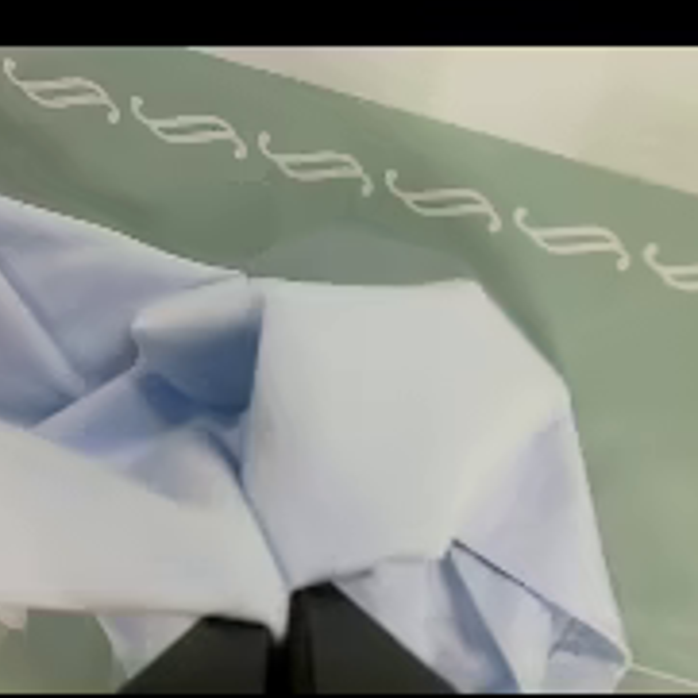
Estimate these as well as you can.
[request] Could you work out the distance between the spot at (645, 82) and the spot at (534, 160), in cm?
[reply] ~3.1cm
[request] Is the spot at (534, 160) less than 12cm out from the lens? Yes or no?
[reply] No
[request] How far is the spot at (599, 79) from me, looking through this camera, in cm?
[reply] ~23.6cm
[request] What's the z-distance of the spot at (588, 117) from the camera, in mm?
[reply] ~238mm
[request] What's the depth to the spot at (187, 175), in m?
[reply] ~0.245m
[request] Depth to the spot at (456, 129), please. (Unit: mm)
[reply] ~240mm
